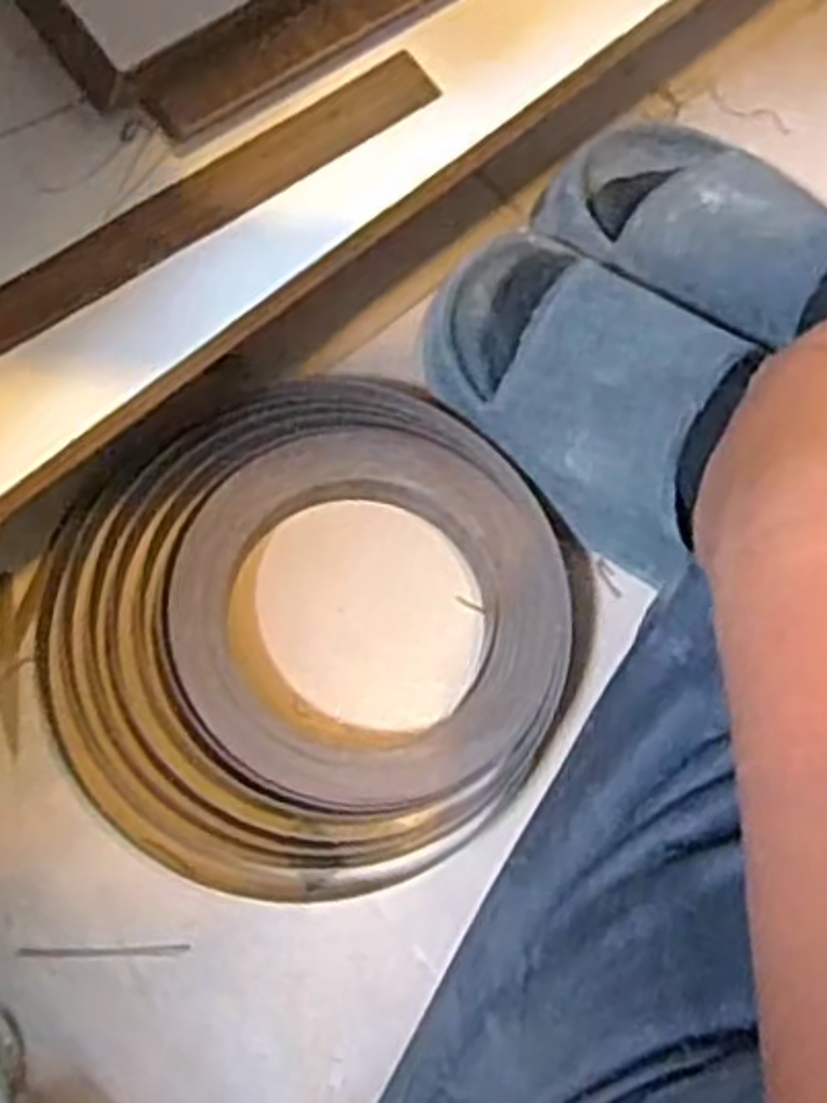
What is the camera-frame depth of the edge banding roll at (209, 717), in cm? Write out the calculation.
Edge pixels: (33, 639), (575, 639)
Real size across the line of sight ≈ 26.1 cm
Apparent size = 575 - 33 = 542 px
Focal length ≈ 1190 px
Depth = focal length * real size / apparent size = 1190 * 26.1 / 542 = 57.3 cm
